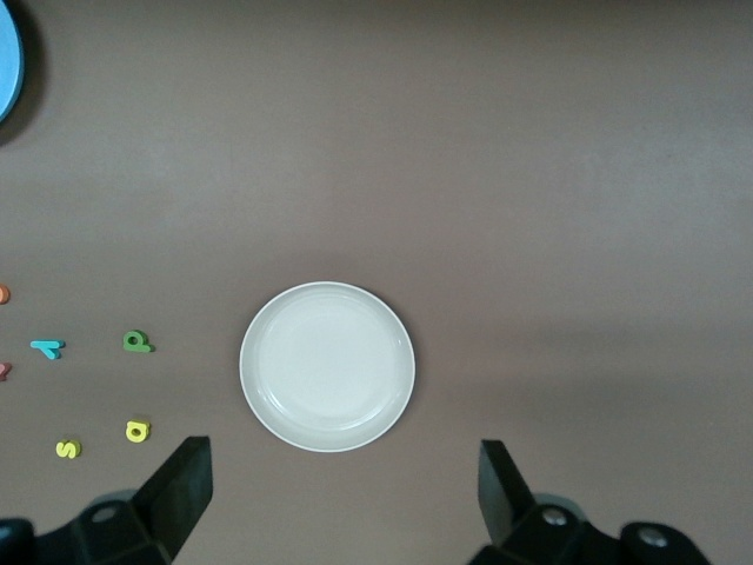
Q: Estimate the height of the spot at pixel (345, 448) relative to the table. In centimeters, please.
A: approximately 2.3 centimeters
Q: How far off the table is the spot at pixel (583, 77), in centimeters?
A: approximately 0.0 centimeters
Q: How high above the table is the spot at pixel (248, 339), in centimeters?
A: approximately 2.4 centimeters
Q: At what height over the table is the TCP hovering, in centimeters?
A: approximately 36.6 centimeters
